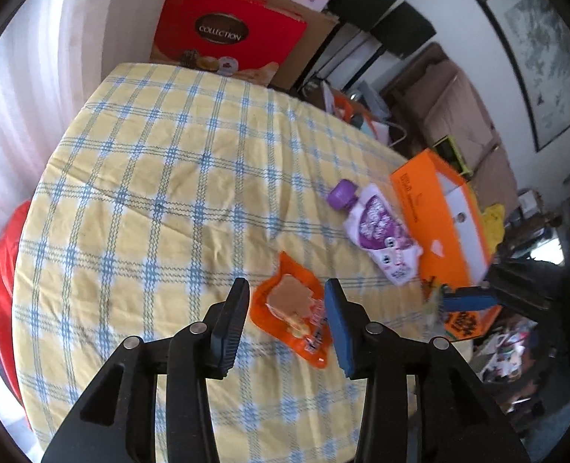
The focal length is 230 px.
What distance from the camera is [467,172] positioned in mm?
504

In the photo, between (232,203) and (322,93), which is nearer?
(232,203)

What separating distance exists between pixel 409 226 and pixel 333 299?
0.235 metres

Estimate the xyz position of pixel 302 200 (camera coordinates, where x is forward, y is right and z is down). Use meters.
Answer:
(0.207, 0.015, -0.028)

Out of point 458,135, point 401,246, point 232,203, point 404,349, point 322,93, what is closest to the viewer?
point 404,349

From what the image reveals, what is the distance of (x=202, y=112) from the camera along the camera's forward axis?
190 mm

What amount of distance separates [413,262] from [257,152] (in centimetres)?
18.9

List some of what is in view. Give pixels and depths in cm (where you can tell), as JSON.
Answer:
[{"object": "orange snack packet", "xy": [294, 314], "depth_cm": 15.3}, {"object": "yellow checked tablecloth", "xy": [158, 210], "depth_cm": 14.2}, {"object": "pouch", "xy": [378, 228], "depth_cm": 21.4}, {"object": "red gift box", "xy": [229, 31]}]

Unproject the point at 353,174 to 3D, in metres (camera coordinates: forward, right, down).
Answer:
(0.265, 0.082, -0.068)

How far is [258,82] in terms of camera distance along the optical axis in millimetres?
476

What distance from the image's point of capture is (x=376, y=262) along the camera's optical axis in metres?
0.210

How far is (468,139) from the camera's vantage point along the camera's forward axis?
2.577ft

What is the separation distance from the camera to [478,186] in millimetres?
1053

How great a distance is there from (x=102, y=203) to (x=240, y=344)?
0.134 m

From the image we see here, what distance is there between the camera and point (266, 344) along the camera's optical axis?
0.141 metres

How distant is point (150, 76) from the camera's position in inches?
6.97

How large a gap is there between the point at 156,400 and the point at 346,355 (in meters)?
0.117

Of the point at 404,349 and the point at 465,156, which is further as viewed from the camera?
the point at 465,156
